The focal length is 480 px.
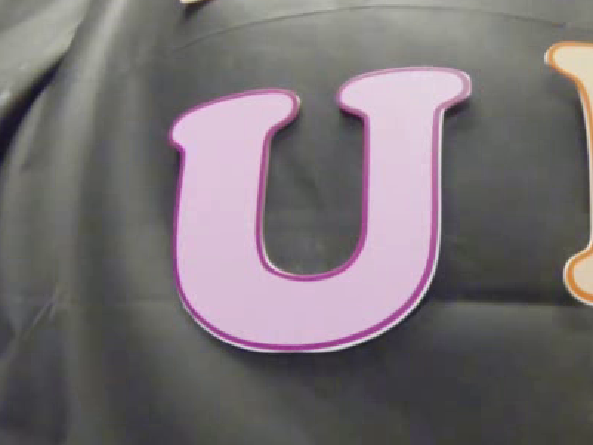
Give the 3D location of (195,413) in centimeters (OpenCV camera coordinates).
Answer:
(-10.7, 19.4, 42.9)

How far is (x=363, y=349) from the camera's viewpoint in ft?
1.291

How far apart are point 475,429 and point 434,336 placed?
0.097 metres

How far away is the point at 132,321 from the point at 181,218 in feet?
0.417

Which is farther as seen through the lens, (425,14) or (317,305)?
(425,14)

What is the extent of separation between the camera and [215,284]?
18.17 inches

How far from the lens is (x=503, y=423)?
33.4cm

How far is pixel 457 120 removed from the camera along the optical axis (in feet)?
1.411

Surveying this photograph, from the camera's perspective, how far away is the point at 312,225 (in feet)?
1.463

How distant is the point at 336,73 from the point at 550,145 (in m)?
0.232

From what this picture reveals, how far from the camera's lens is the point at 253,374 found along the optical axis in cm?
42.1

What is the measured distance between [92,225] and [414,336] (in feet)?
1.316

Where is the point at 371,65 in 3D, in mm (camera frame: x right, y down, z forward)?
(60, -189, 482)

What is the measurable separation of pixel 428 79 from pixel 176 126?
0.906 ft

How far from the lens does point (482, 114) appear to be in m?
0.425

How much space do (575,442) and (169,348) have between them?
39.4 centimetres

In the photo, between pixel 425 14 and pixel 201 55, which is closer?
pixel 425 14

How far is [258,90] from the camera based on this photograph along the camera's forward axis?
0.518m

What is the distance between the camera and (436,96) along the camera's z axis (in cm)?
43.9

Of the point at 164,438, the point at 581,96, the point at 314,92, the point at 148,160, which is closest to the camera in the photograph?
the point at 581,96

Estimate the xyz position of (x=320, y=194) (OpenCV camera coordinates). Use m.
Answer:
(0.021, -0.029, 0.453)

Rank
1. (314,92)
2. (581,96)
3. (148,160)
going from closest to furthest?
(581,96)
(314,92)
(148,160)

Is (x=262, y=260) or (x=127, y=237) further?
(x=127, y=237)
